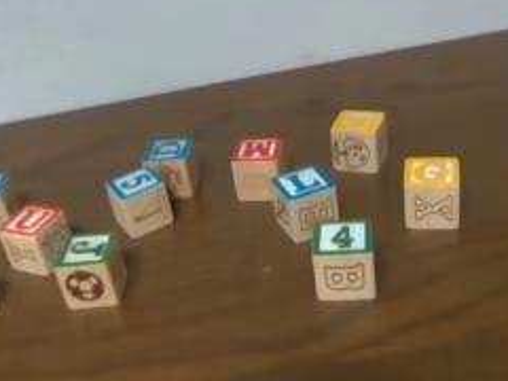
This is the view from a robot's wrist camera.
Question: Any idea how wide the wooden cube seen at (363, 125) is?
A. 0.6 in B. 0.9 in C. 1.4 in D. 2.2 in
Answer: C

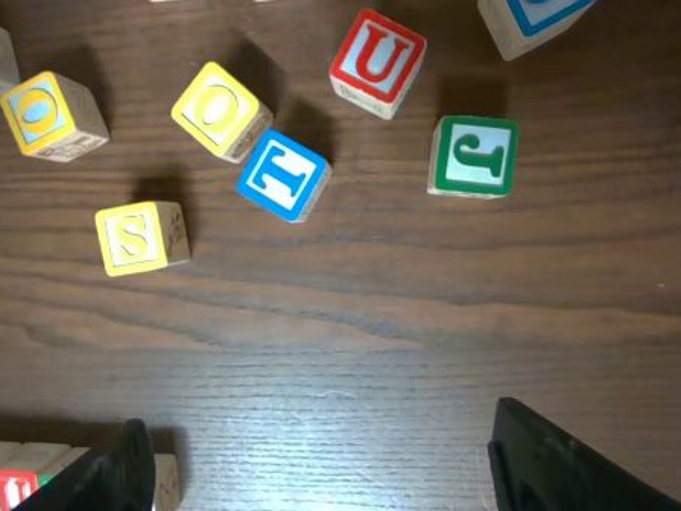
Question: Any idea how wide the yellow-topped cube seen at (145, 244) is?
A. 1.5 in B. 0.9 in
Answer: A

